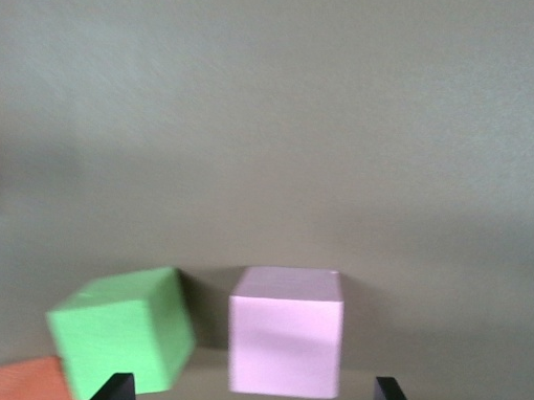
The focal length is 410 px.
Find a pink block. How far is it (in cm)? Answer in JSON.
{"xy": [286, 331], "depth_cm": 22.3}
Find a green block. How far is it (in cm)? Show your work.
Pixel: (121, 331)
Opposite edges: (59, 355), (190, 318)
Span in the image = √((190 − 59)² + (355 − 318)²) = 136 px
Actual span ≈ 8.5 cm
Depth = focal length × actual span / span in the image = 410 × 8.5 / 136 = 25.6 cm
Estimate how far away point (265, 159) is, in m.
0.266
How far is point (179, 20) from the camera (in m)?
0.251
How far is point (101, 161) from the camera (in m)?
0.274
